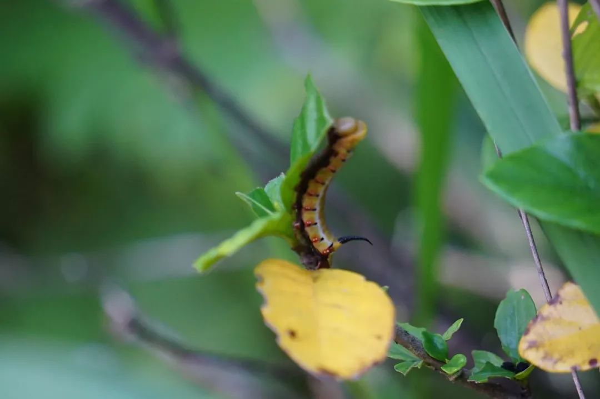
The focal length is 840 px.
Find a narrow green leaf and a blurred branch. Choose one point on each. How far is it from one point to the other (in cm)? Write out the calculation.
Narrow green leaf: at (430, 165), depth ≈ 24.8 cm
Blurred branch: at (194, 359), depth ≈ 27.2 cm
Difference in the image plane ≈ 9.6 cm
Depth difference = 27.2 - 24.8 = 2.4 cm
Total distance = √(difference in the image plane² + depth difference²) = √(9.6² + 2.4²) = 9.9 cm
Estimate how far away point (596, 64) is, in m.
0.15
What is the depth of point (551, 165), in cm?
12.9
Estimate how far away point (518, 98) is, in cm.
14.2
